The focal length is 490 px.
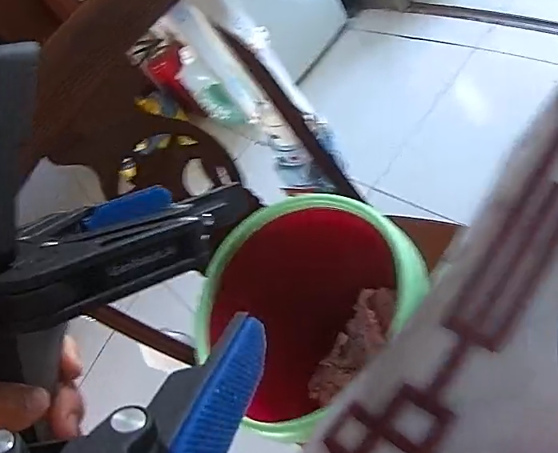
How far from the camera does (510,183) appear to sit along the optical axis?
0.313 m

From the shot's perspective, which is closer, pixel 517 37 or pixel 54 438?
pixel 54 438

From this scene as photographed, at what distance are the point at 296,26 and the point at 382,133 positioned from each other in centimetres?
56.7

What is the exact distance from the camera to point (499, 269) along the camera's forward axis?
0.286 meters

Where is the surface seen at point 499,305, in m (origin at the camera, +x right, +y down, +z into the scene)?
(0.131, 0.050, 0.275)

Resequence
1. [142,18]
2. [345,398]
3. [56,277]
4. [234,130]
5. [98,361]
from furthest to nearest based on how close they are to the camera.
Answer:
[234,130]
[98,361]
[142,18]
[345,398]
[56,277]

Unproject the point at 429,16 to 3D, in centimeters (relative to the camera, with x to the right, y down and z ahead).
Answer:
(52.0, -76.7, 161.5)

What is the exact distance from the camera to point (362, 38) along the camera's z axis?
174.1 centimetres

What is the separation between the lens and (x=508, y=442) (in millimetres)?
233

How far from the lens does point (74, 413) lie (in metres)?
0.199

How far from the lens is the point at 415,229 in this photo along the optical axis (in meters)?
0.706

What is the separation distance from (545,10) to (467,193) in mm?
759

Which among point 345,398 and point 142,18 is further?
point 142,18

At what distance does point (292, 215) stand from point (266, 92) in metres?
0.184

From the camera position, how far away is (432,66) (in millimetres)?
1472

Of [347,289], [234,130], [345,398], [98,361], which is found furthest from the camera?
[234,130]

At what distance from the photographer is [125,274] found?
0.578 ft

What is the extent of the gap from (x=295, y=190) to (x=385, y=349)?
0.479 metres

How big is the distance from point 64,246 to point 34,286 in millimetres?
25

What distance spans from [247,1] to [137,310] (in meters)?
1.088

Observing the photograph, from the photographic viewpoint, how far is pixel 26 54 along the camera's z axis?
159 millimetres

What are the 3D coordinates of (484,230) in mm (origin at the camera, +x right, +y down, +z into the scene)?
(135, 3, 306)

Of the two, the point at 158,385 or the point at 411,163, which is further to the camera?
the point at 158,385
